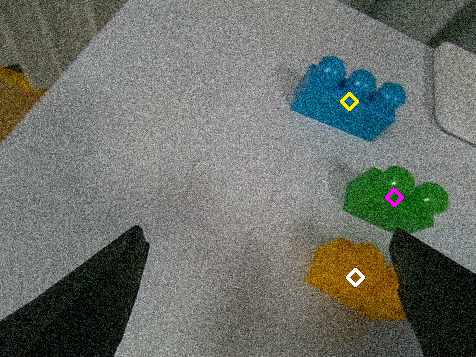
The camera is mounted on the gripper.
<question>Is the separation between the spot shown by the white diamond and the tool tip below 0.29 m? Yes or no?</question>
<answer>yes</answer>
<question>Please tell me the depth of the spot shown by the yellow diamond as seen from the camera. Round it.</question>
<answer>0.28 m</answer>
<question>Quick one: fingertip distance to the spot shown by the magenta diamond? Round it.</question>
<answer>0.17 m</answer>
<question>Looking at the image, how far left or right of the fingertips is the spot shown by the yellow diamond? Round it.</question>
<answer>right 0.09 m</answer>
